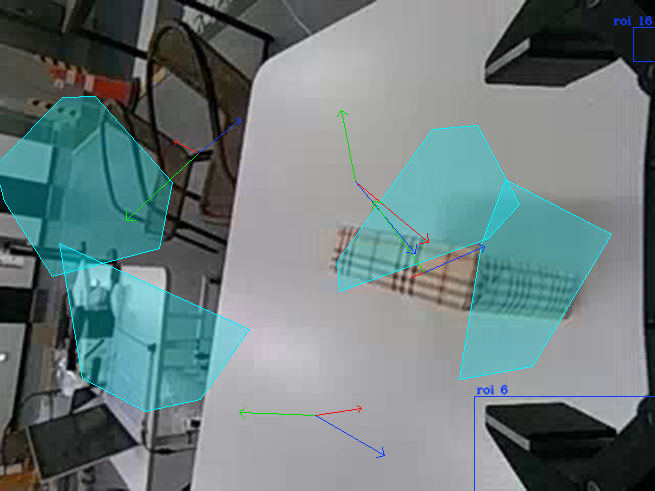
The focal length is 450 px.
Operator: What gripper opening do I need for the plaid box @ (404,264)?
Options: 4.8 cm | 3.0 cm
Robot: 3.0 cm
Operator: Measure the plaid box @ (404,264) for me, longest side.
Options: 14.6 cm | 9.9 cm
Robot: 14.6 cm
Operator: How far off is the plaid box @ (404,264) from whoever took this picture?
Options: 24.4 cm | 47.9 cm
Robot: 24.4 cm
